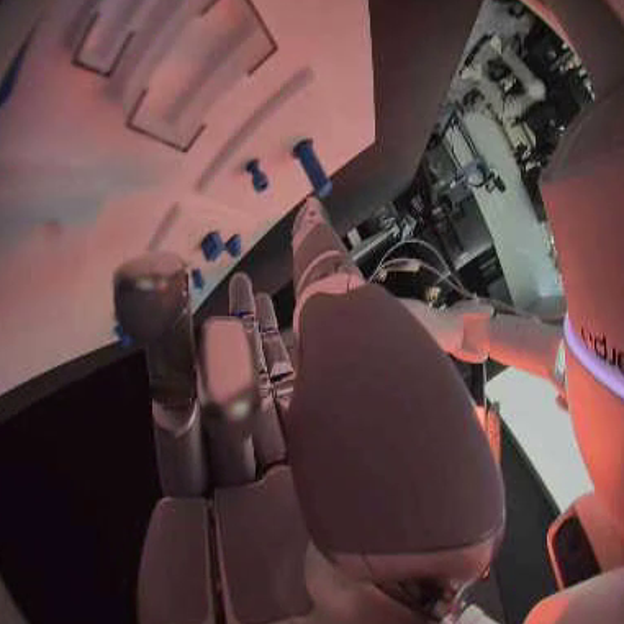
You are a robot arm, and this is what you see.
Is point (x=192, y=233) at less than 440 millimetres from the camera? Yes.
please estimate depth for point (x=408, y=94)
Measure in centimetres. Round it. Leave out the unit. 19
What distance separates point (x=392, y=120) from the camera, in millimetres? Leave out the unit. 232
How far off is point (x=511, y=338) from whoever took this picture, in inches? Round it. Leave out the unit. 14
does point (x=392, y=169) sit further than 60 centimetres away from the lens No.
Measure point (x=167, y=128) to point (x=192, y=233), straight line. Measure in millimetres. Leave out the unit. 120
